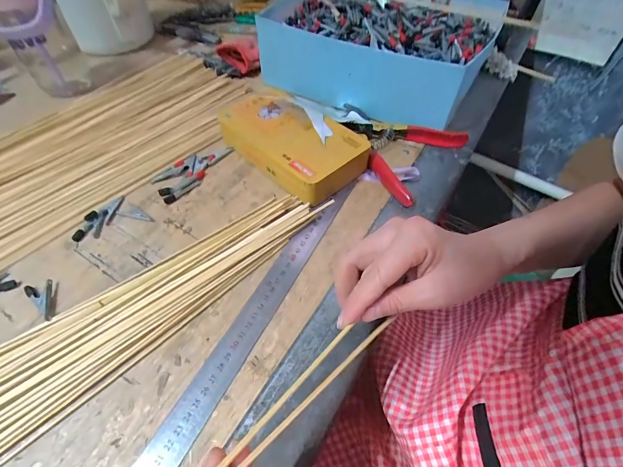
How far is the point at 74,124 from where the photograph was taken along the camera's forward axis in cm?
42.1

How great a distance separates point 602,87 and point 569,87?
6.1 centimetres

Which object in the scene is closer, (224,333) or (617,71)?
(224,333)

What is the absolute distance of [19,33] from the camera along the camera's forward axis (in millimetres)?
414

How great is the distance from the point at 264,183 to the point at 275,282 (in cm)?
13.8

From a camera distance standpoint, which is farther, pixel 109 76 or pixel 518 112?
pixel 518 112

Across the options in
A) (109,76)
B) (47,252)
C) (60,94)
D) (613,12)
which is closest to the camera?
(47,252)

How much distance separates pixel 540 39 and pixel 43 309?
105.0cm

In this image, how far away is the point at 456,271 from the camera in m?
0.216

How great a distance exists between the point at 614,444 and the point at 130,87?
2.087 ft

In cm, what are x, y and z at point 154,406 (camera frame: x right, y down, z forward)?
(-12.1, 13.3, 24.4)

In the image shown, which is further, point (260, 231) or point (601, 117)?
point (601, 117)

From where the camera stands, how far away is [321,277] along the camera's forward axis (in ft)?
1.030

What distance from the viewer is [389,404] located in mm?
306

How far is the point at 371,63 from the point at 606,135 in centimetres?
70.0

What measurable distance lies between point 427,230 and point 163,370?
0.233 m

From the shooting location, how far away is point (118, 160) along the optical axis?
405 millimetres

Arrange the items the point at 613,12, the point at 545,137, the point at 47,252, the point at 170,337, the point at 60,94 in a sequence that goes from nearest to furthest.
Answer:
the point at 170,337 → the point at 47,252 → the point at 60,94 → the point at 613,12 → the point at 545,137

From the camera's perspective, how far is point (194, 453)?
0.739 feet

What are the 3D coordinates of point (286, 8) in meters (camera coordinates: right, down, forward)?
(-0.042, -0.382, 0.538)

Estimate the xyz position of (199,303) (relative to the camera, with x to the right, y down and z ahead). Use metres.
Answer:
(-0.103, 0.065, 0.291)

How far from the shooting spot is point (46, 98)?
503 millimetres

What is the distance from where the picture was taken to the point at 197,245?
329 mm
